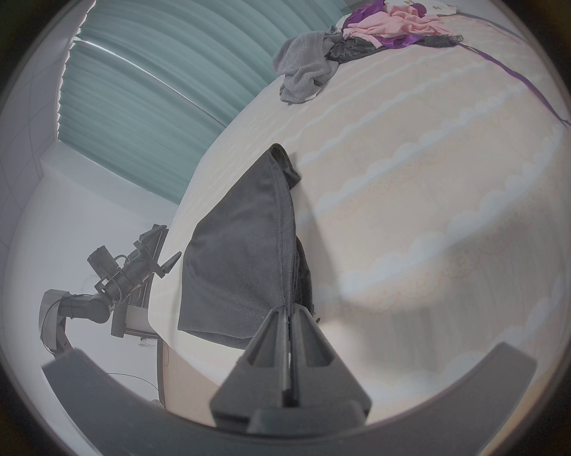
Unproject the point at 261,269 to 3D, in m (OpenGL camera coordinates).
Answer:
(-0.024, -0.041, -0.149)

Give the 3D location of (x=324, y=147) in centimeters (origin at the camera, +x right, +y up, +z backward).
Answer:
(4.7, 9.8, -17.1)

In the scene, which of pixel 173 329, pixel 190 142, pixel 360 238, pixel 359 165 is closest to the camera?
pixel 360 238

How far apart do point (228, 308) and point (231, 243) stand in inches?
3.23

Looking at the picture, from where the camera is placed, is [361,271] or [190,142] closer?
[361,271]

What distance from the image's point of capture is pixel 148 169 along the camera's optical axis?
5.292 ft

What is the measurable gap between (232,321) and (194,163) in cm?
208.8

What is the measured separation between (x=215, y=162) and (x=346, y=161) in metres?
0.64

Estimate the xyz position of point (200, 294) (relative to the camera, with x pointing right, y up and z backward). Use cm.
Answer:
(-13.6, -10.5, -21.6)

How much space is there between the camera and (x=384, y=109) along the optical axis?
12.9 centimetres

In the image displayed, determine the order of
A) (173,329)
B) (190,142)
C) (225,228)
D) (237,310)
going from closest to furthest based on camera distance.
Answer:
(237,310) < (225,228) < (173,329) < (190,142)

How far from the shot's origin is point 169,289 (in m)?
0.41

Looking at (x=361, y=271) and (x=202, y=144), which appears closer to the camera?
(x=361, y=271)

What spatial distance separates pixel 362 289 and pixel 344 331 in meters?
0.03

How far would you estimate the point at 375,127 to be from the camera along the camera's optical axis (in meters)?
0.13

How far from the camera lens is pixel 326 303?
104 millimetres

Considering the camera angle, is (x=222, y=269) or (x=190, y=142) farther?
(x=190, y=142)

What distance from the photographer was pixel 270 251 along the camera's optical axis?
0.15m

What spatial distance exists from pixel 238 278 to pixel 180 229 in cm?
57.2

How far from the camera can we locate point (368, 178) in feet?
0.39

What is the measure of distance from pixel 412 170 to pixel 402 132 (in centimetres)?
4.8

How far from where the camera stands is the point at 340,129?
0.541ft

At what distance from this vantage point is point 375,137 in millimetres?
127
